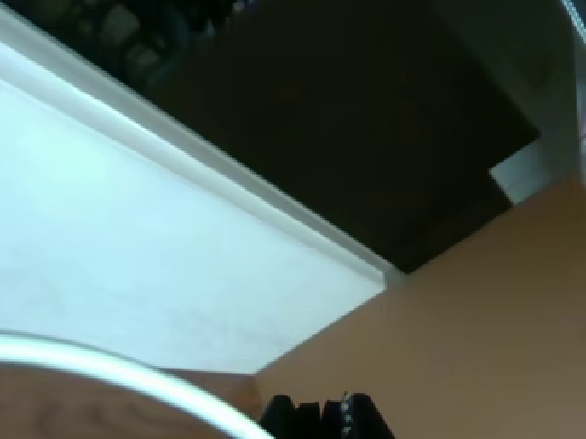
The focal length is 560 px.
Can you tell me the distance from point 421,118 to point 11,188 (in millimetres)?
890

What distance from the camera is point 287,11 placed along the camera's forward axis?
146.9 centimetres

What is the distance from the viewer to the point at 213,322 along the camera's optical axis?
0.888m

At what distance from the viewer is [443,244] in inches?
42.82

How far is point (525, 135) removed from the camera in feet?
3.511

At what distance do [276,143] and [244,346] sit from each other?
53.1cm

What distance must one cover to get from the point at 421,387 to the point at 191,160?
671 millimetres

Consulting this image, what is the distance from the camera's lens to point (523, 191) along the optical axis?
3.459ft

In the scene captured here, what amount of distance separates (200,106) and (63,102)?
109.8 cm

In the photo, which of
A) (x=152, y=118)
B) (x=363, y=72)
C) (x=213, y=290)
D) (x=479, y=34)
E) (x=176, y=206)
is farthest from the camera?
(x=363, y=72)

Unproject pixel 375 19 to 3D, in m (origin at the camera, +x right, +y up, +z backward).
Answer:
(0.199, 0.478, -1.319)

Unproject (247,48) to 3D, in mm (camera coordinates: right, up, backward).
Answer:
(-119, 458, -1496)

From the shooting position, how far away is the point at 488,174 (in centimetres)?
108.4

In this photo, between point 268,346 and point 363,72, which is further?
point 363,72

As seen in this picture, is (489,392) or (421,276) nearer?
(489,392)

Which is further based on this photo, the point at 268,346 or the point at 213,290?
the point at 268,346

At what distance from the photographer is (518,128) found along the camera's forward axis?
1.080m

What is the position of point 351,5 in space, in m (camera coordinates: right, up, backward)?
(0.147, 0.528, -1.367)

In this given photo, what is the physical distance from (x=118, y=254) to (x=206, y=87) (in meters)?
0.983

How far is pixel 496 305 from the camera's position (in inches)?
39.29

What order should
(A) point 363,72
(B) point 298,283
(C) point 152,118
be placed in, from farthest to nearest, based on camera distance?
1. (A) point 363,72
2. (B) point 298,283
3. (C) point 152,118

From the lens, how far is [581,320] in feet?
3.015

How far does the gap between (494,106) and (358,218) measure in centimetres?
36.3
